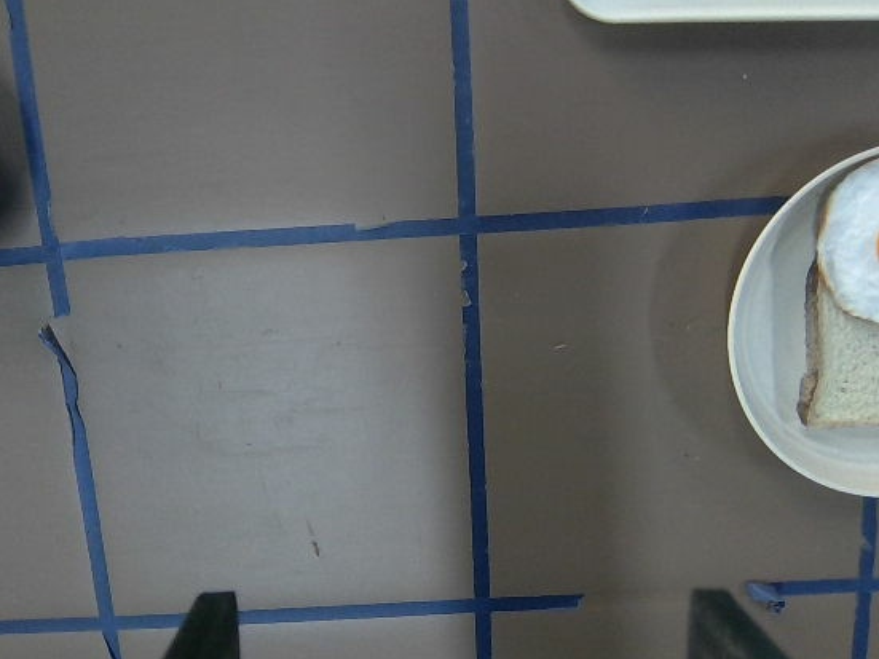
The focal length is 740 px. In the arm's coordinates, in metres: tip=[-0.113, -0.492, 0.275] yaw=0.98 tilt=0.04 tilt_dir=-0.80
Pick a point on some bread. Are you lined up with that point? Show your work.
Bread: at (854, 382)
Where the gripper would land: (428, 367)
Error right in the image ≈ 0.239 m
Error up in the image ≈ -0.010 m
Image right, in the arm's axes = (cos(yaw), sin(yaw)) = (cos(0.98), sin(0.98)) = (0.557, 0.830)
Image up, in the arm's axes = (-sin(yaw), cos(yaw)) = (-0.830, 0.557)
Move = error right × image right + error up × image up = 0.239 × (0.557, 0.830) + (-0.010) × (-0.830, 0.557) = (0.141, 0.193) m
New position = tip + move = (-0.113, -0.492) + (0.141, 0.193) = (0.028, -0.299) m
Distance to move = √(0.141² + 0.193²) = 0.239 m
Lined up (within 0.02 m)? 0.239 ≥ 0.02, so no
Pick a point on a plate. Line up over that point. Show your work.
Plate: at (862, 460)
Where the gripper would land: (428, 367)
Error right in the image ≈ 0.255 m
Error up in the image ≈ -0.061 m
Image right, in the arm's axes = (cos(yaw), sin(yaw)) = (cos(0.98), sin(0.98)) = (0.557, 0.830)
Image up, in the arm's axes = (-sin(yaw), cos(yaw)) = (-0.830, 0.557)
Move = error right × image right + error up × image up = 0.255 × (0.557, 0.830) + (-0.061) × (-0.830, 0.557) = (0.193, 0.178) m
New position = tip + move = (-0.113, -0.492) + (0.193, 0.178) = (0.080, -0.314) m
Distance to move = √(0.193² + 0.178²) = 0.263 m
Already lined up (within 0.02 m)? 0.263 ≥ 0.02, so no
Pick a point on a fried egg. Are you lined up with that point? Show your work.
Fried egg: at (862, 238)
Where the gripper would land: (428, 367)
Error right in the image ≈ 0.231 m
Error up in the image ≈ 0.070 m
Image right, in the arm's axes = (cos(yaw), sin(yaw)) = (cos(0.98), sin(0.98)) = (0.557, 0.830)
Image up, in the arm's axes = (-sin(yaw), cos(yaw)) = (-0.830, 0.557)
Move = error right × image right + error up × image up = 0.231 × (0.557, 0.830) + 0.070 × (-0.830, 0.557) = (0.071, 0.231) m
New position = tip + move = (-0.113, -0.492) + (0.071, 0.231) = (-0.042, -0.261) m
Distance to move = √(0.071² + 0.231²) = 0.242 m
Lined up (within 0.02 m)? 0.242 ≥ 0.02, so no
